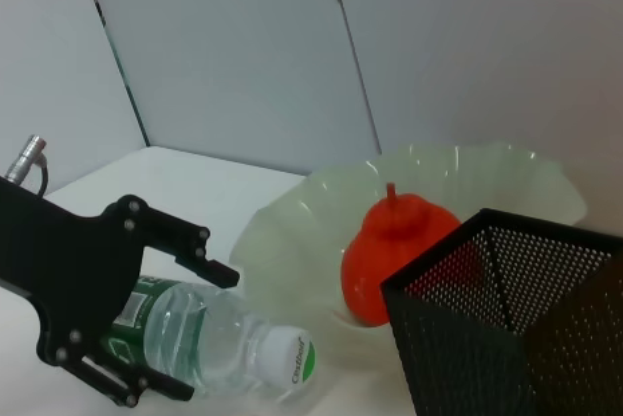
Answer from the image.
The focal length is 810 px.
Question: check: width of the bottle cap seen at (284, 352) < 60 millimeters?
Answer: yes

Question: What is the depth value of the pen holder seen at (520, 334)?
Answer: around 282 millimeters

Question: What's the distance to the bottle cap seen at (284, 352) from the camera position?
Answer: around 439 millimeters

